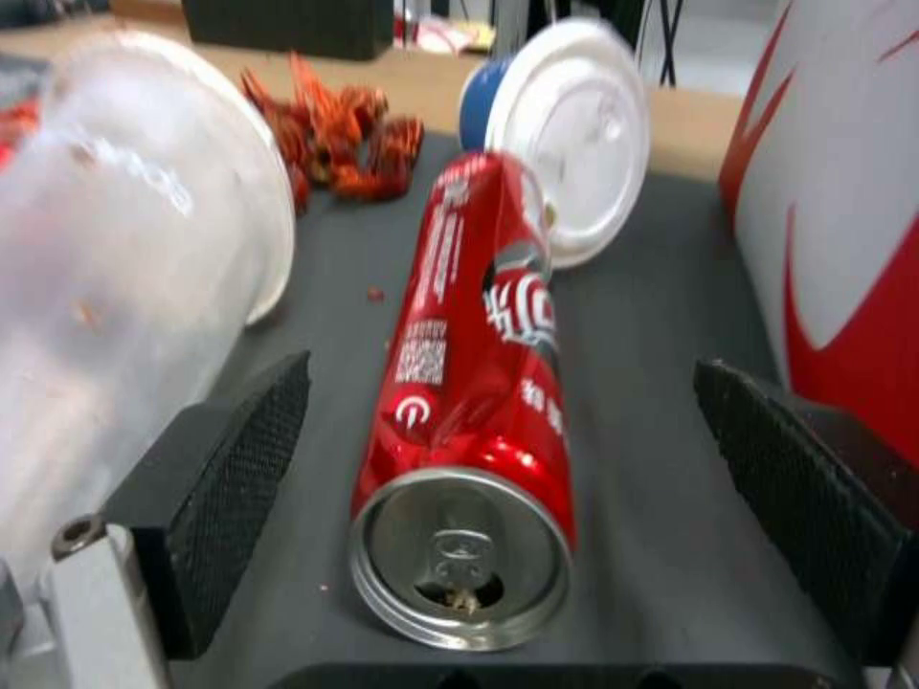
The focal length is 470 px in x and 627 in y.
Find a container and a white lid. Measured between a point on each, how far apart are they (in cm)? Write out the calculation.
Container: at (464, 513), depth ~ 10.7 cm
White lid: at (570, 111), depth ~ 21.9 cm
Gap across the image ~ 12.3 cm
Depth gap = 21.9 - 10.7 = 11.2 cm
Straight-line distance = sqrt(gap across the image**2 + depth gap**2) = sqrt(12.3**2 + 11.2**2) = 16.6 cm
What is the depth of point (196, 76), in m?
0.154
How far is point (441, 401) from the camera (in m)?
0.114
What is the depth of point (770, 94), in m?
0.227
